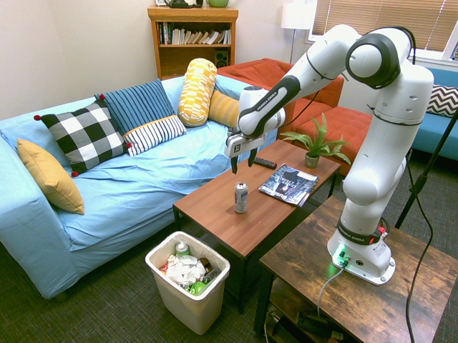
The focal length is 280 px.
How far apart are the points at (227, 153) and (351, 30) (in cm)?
55.0
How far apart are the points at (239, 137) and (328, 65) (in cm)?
41.9
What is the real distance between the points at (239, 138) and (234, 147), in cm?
3.9
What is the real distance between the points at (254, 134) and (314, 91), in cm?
22.0
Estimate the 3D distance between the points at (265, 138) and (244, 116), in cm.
27.6
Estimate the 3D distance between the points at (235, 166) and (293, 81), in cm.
44.6
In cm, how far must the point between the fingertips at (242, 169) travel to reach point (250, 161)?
4.7
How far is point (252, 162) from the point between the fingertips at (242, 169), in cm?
4.9
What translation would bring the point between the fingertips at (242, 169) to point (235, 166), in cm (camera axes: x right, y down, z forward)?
-3.1, -1.1, -6.0
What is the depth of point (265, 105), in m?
0.84
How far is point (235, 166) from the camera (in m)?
1.13
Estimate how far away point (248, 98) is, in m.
0.97
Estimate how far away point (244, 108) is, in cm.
99.7
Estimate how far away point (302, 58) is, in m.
0.78
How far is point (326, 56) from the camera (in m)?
0.71
